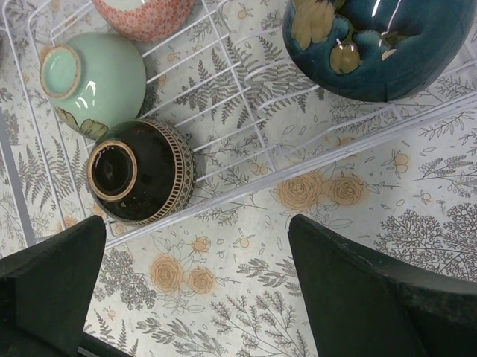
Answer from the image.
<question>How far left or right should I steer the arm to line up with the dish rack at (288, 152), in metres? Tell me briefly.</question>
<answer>Best guess: 0.088 meters to the right.</answer>
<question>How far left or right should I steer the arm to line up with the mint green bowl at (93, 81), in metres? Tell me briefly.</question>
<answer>Best guess: 0.100 meters to the left.</answer>
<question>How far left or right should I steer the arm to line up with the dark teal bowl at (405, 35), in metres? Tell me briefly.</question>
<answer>Best guess: 0.120 meters to the right.</answer>
